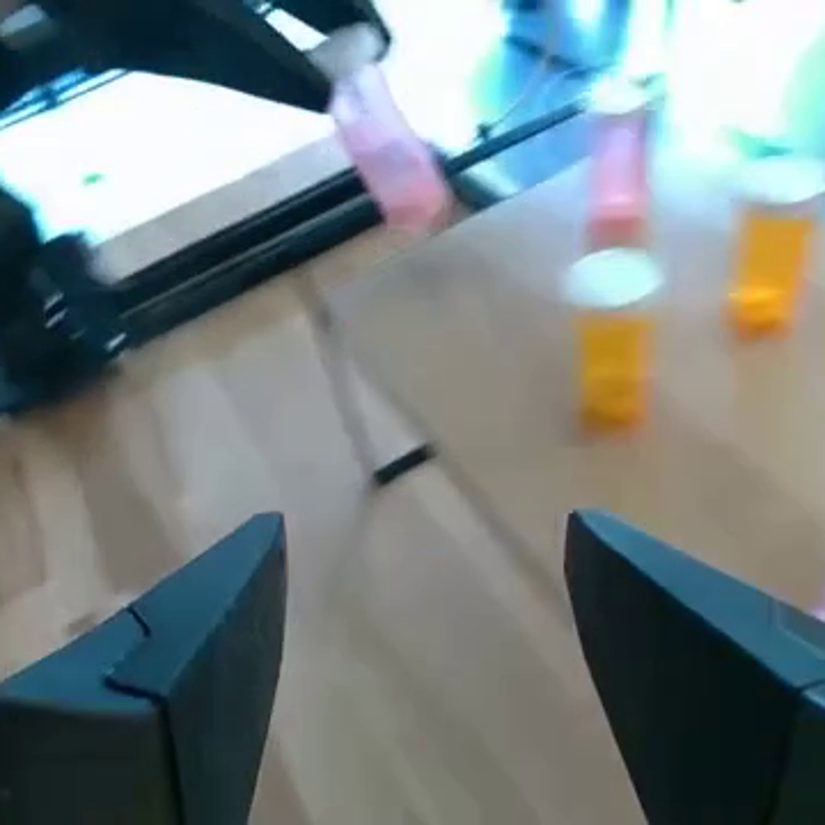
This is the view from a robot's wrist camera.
Counting objects from the left edge of the photo, would the pink bottle near (390, 156) be counted before the white cap near (615, 278)?
(A) no
(B) yes
B
Which horizontal direction in the camera image points from the white cap near (615, 278) toward the pink bottle near (390, 156): left or right?
(A) left
(B) right
A
